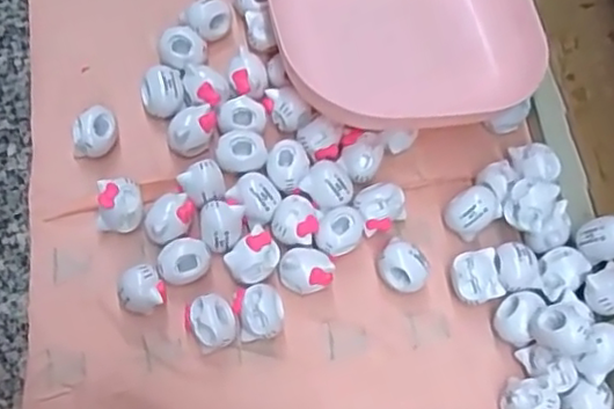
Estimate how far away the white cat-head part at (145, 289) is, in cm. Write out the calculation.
Endpoints: (142, 263), (141, 315)
Real size ≈ 2.4 cm
Size in the image = √((142 − 141)² + (315 − 263)²) = 52 px
Focal length ≈ 690 px
Depth = focal length × real size ÷ size in the image = 690 × 2.4 ÷ 52 = 31.8 cm
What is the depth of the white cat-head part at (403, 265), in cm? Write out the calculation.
Endpoints: (400, 239), (401, 293)
Real size ≈ 2.7 cm
Size in the image = √((401 − 400)² + (293 − 239)²) = 54 px
Depth = focal length × real size ÷ size in the image = 690 × 2.7 ÷ 54 = 34.5 cm
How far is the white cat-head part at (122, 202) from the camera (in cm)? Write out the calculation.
Endpoints: (121, 177), (121, 233)
Real size ≈ 2.7 cm
Size in the image = 233 − 177 = 56 px
Depth = focal length × real size ÷ size in the image = 690 × 2.7 ÷ 56 = 33.3 cm
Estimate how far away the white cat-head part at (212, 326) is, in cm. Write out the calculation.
Endpoints: (211, 293), (211, 351)
Real size ≈ 2.8 cm
Size in the image = 351 − 293 = 58 px
Depth = focal length × real size ÷ size in the image = 690 × 2.8 ÷ 58 = 33.3 cm
